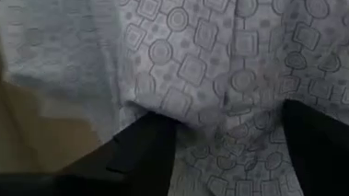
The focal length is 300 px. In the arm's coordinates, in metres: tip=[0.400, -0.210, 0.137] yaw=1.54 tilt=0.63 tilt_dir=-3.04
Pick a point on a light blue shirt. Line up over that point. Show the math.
Light blue shirt: pixel (227, 112)
Spot straight below the gripper: (231, 114)
Error right in the image: about -0.001 m
Error up in the image: about -0.001 m
Image right, in the arm's axes = (cos(yaw), sin(yaw)) = (cos(1.54), sin(1.54)) = (0.031, 1.000)
Image up, in the arm's axes = (-sin(yaw), cos(yaw)) = (-1.000, 0.031)
Move = error right * image right + error up * image up = -0.001 * (0.031, 1.000) + (-0.001) * (-1.000, 0.031) = (0.001, -0.001) m
New position = tip + move = (0.400, -0.210) + (0.001, -0.001) = (0.401, -0.211) m
Length of the move = sqrt(0.001^2 + (-0.001)^2) = 0.001 m
Lined up to begin with (within 0.02 m)? 0.001 < 0.02, so yes
